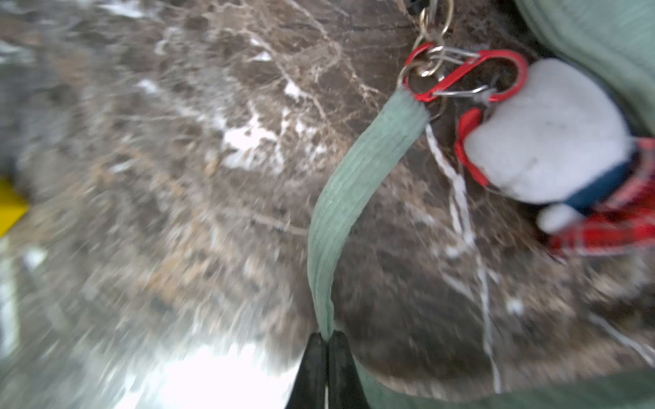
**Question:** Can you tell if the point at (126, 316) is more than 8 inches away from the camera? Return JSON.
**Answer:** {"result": false}

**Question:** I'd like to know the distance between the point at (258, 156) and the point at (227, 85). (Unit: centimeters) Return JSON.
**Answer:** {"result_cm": 3.8}

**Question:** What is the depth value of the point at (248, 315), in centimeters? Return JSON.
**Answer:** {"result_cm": 11.1}

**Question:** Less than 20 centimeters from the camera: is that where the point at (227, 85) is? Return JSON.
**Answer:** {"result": true}

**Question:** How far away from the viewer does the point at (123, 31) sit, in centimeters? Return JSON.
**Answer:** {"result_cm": 11.7}

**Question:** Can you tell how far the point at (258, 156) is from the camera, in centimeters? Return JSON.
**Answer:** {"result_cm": 11.6}

